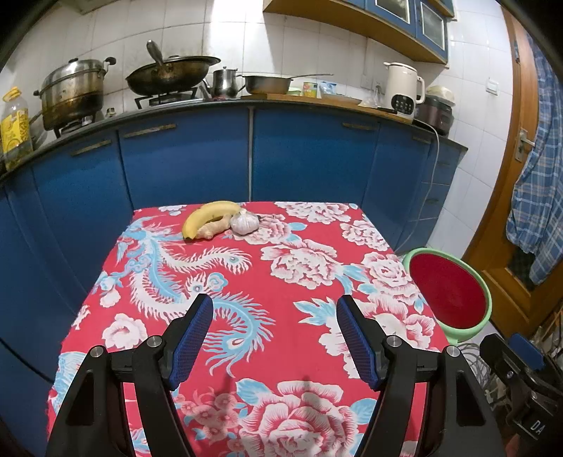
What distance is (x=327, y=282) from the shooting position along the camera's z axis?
32.5cm

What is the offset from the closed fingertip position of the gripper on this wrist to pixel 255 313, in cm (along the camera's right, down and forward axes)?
(-2.8, 6.1, 14.4)

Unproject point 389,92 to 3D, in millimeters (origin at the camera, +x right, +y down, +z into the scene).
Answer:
(526, -689, 736)

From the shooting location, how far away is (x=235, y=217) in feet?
1.331

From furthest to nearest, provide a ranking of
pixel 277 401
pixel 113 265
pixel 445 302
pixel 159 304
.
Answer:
pixel 445 302 > pixel 113 265 > pixel 159 304 > pixel 277 401

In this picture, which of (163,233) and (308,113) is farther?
(308,113)

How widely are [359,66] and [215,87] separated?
0.854 metres

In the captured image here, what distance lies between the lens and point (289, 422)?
6.33 inches

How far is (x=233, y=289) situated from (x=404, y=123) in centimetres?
85.5

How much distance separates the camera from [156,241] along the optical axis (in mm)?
384

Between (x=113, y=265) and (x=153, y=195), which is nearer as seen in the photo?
(x=113, y=265)

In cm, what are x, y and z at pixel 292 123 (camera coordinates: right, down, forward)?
(4.7, -34.4, 57.5)

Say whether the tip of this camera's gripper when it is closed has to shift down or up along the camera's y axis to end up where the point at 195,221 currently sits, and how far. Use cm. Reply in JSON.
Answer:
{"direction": "up", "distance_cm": 7.1}

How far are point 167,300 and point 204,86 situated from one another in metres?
0.940

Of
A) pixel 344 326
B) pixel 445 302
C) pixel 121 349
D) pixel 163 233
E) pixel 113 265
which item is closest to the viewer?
pixel 344 326

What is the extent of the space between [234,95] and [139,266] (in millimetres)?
823

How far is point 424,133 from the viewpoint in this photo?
0.718m

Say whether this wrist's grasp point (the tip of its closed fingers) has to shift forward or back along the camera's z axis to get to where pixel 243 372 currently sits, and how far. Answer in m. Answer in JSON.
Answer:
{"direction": "forward", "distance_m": 0.075}

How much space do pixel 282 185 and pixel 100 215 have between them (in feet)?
1.997

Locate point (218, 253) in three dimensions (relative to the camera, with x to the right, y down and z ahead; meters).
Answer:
(-0.100, 0.023, 0.366)

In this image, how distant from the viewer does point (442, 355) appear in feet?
0.202

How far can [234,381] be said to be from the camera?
19.6cm

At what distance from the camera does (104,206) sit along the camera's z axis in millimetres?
514

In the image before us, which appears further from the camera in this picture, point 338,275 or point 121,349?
point 338,275

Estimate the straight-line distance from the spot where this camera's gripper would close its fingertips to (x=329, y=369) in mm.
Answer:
151

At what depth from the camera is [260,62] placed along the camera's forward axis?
797 millimetres

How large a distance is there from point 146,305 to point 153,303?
0.45 inches
